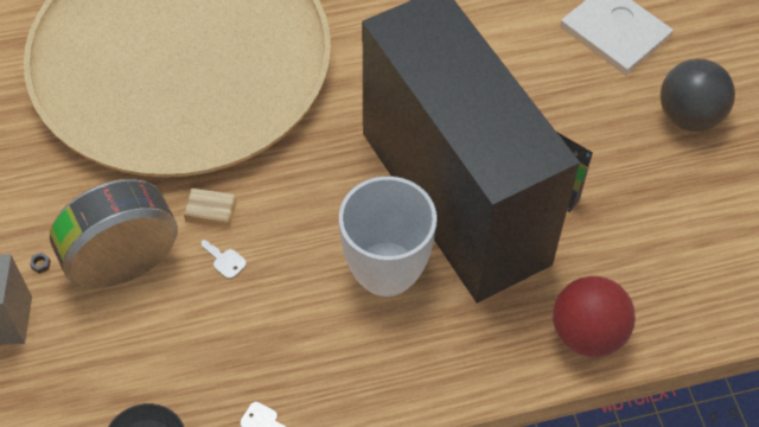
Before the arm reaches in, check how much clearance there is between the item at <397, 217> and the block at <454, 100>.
1.0 cm
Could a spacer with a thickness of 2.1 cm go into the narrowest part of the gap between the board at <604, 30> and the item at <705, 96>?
Yes
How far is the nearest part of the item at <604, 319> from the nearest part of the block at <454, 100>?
3.1 cm
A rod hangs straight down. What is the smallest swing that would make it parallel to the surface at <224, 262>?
89 degrees
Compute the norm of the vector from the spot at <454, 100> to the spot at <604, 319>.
17.8 cm
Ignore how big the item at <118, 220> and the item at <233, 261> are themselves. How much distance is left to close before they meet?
2.6 cm
